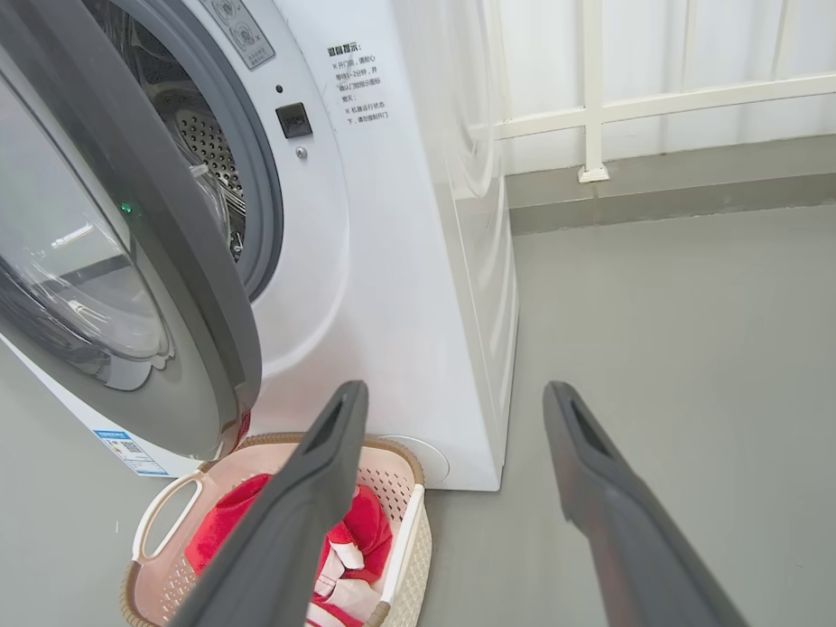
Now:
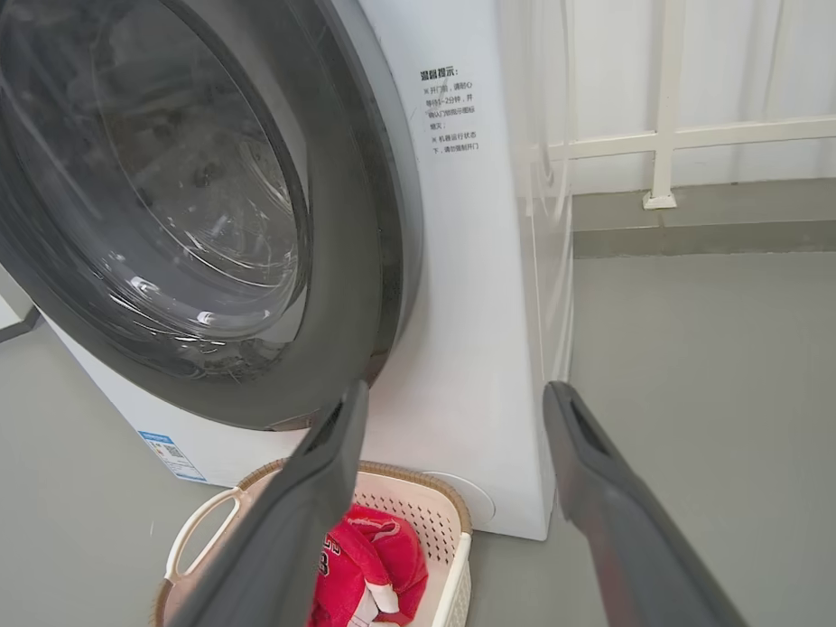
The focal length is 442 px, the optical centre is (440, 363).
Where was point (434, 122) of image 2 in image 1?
[345, 94]
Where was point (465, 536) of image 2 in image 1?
[417, 487]
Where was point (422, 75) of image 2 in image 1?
[329, 51]
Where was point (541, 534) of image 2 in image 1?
[494, 485]
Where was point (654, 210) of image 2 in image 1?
[589, 183]
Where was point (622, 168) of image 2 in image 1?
[558, 146]
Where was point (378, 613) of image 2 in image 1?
[344, 571]
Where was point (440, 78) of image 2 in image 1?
[345, 53]
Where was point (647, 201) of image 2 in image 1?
[582, 175]
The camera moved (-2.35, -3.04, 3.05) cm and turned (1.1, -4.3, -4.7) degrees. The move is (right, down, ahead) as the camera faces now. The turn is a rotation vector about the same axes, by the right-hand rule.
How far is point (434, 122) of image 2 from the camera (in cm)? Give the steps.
Match in image 1: (345, 94)
Lens distortion: small
Corrected for the turn = (345, 94) rotated by (-1.1, 4.3, 4.7) degrees = (401, 103)
Shift in x = 401 - 434 = -33 px
Pixels from centre = 401 - 440 = -39 px
Depth = (focal length * move right - pixels from centre * move ahead) / shift = (442 * (-2.35) - (-39) * 3.05) / (-33) = (-1038.7 - (-118.95)) / (-33) = -919.75 / (-33) = 27.9 cm
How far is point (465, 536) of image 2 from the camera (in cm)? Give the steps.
Match in image 1: (417, 487)
Lens distortion: small
Corrected for the turn = (417, 487) rotated by (-1.1, 4.3, 4.7) degrees = (440, 495)
Shift in y = 495 - 536 = -41 px
Pixels from centre = 495 - 363 = 132 px
Depth = (focal length * move down - pixels from centre * move ahead) / shift = (442 * (-3.04) - 132 * 3.05) / (-41) = (-1343.68 - 402.6) / (-41) = -1746.28 / (-41) = 42.6 cm
